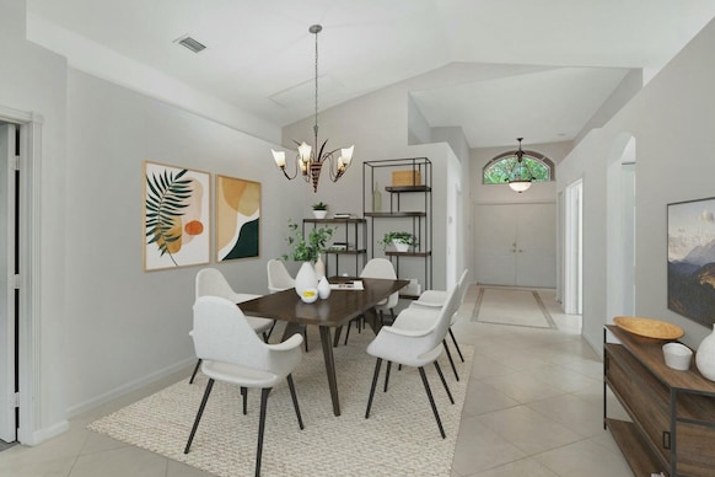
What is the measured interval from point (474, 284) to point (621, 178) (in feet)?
18.1

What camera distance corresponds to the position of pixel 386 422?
2540mm

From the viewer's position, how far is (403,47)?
4.29 m

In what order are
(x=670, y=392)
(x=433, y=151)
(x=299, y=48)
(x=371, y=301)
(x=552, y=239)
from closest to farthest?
(x=670, y=392) → (x=371, y=301) → (x=299, y=48) → (x=433, y=151) → (x=552, y=239)

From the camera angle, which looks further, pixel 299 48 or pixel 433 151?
pixel 433 151

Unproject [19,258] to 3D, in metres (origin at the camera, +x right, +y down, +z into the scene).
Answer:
(-2.12, 0.13, 2.27)

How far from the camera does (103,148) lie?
2798mm

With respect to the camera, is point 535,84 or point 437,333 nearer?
point 437,333

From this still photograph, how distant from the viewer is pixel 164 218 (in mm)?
3325

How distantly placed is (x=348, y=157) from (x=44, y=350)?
2.63 metres

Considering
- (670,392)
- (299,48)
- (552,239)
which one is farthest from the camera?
(552,239)

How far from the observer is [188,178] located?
3563mm

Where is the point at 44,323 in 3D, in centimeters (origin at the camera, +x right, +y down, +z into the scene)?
(-199, 54, 232)

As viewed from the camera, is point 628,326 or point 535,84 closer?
point 628,326

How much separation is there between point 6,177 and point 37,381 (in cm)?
129

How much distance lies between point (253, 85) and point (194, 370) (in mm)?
3138

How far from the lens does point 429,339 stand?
95.0 inches

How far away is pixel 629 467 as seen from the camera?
6.87 ft

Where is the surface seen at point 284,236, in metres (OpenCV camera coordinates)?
(-1.02, -0.03, 5.15)

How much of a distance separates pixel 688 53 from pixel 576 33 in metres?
1.49

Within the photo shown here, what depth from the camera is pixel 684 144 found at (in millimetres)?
2170

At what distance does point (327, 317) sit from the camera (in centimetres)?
243

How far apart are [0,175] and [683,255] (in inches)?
162
